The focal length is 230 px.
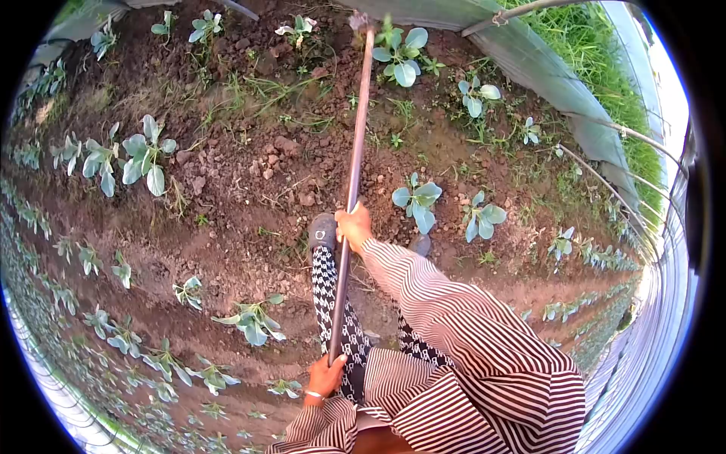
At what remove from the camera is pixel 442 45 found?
75.9 cm

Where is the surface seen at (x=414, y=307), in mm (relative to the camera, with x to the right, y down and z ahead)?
(108, 152, 357)

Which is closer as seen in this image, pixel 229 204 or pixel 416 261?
pixel 416 261

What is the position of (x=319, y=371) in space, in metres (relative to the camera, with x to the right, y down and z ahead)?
(-0.066, 0.334, 0.415)

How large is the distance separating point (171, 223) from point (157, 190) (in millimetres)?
261

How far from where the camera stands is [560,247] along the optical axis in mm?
1042

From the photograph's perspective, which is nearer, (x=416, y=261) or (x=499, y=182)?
(x=416, y=261)

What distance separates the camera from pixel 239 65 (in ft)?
2.380

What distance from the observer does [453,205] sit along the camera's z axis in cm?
104.3

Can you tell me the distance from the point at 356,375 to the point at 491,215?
0.874m

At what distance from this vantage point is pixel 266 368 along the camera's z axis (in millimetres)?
1092

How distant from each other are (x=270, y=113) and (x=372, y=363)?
0.943 m

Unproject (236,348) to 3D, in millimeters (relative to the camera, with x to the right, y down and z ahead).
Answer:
(-668, 781, 1082)

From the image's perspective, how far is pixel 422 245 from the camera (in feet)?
3.541

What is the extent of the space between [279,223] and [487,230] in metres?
0.968

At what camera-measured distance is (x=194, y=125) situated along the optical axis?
760 mm

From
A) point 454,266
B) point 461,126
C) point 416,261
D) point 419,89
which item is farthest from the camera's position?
point 454,266

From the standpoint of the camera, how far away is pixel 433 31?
734mm

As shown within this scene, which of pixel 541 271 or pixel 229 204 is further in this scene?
pixel 541 271

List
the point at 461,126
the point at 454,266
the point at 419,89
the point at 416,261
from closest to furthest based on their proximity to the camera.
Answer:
the point at 416,261, the point at 419,89, the point at 461,126, the point at 454,266

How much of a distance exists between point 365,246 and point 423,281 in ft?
0.435

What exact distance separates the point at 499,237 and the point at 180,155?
1.607 metres

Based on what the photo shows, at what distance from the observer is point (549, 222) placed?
1.129 meters
